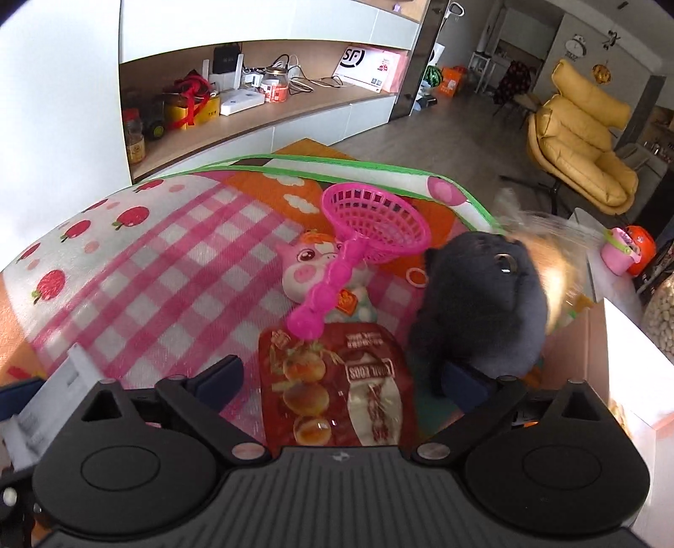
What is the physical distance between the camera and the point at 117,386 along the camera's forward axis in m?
0.07

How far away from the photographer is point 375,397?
0.14 meters

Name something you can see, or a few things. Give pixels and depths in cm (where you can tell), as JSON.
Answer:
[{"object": "snack packet", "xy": [337, 388], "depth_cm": 13.7}, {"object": "scoop net", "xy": [370, 224]}, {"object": "plush toy", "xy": [475, 304], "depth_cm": 12.6}, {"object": "play mat", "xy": [177, 236], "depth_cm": 19.5}, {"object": "pig toy", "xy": [312, 261], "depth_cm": 16.5}]

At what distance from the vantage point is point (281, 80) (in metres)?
1.07

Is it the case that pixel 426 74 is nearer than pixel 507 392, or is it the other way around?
pixel 507 392

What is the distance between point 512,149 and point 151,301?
298.0 cm

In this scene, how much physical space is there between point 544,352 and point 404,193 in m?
0.19

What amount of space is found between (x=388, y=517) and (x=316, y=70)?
1.84m

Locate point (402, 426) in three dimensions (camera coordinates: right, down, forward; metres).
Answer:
(0.028, 0.067, 0.136)

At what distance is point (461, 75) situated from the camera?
3054mm

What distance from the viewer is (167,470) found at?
0.145ft

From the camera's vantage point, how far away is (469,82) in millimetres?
3663

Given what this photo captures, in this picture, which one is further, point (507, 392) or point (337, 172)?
point (337, 172)

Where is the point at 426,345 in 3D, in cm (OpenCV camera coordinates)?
(3.9, 2.8, 14.2)

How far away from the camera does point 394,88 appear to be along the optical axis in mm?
1605

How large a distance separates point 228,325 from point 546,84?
4752 millimetres

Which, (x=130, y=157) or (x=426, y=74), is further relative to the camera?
(x=426, y=74)

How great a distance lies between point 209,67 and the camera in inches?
34.32
